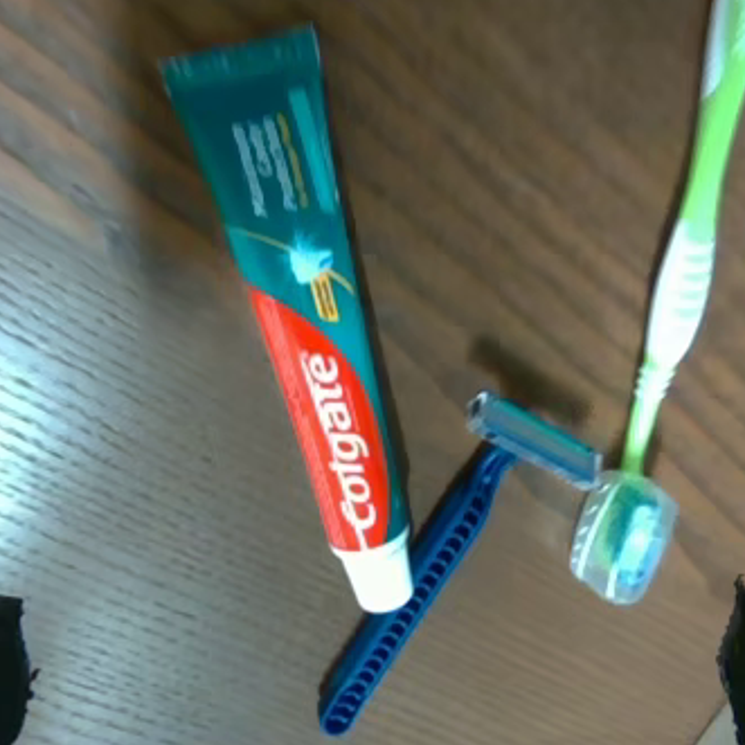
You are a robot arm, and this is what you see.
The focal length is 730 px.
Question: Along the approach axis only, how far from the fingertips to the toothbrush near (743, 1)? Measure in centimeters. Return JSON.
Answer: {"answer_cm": 13.0}

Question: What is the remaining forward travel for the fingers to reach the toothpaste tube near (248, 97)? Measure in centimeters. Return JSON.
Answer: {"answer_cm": 9.9}

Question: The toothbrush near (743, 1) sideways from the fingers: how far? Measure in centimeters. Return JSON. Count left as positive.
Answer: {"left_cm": -9.4}

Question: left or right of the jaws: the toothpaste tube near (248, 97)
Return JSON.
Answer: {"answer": "left"}

